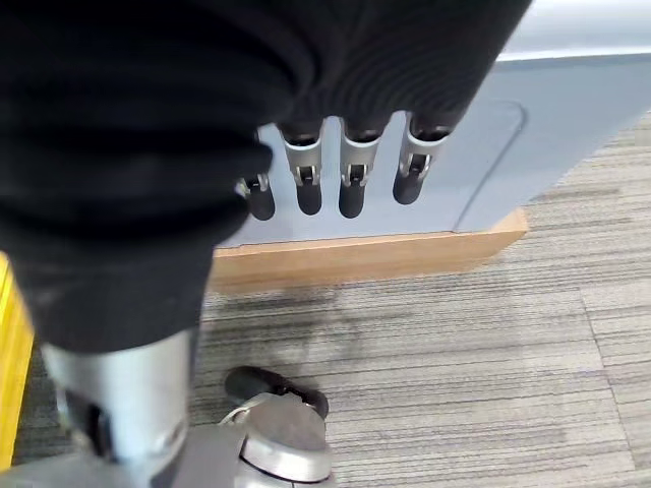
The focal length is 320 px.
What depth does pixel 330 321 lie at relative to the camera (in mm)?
593

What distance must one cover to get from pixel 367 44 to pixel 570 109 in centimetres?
25.2

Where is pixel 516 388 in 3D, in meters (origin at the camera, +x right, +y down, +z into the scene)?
(0.353, 0.221, 0.541)

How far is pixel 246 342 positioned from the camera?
57.7 centimetres

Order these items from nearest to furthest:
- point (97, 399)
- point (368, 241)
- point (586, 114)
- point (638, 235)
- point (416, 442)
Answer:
point (97, 399) → point (586, 114) → point (368, 241) → point (416, 442) → point (638, 235)

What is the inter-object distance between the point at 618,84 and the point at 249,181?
25.4cm

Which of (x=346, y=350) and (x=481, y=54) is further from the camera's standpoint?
(x=346, y=350)

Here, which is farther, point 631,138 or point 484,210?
point 631,138

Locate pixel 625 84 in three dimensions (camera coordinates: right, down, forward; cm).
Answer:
(21.3, -11.7, 20.8)

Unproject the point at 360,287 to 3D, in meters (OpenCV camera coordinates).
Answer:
(0.101, 0.055, 0.616)

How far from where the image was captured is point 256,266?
0.474 m

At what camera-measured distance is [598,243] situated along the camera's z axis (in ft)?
2.057

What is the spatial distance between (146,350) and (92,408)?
0.104 feet

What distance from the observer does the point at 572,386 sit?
1.753 ft

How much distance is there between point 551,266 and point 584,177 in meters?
0.236

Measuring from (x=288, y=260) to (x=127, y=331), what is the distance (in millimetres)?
388

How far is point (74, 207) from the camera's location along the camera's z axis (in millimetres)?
62

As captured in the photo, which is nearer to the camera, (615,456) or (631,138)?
(615,456)

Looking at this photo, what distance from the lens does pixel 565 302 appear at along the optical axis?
59.0 cm

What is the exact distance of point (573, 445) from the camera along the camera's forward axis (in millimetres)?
498

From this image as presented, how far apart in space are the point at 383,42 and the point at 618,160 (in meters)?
0.930

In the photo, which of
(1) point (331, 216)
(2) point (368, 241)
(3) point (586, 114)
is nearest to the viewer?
(3) point (586, 114)

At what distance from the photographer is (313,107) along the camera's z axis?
86mm
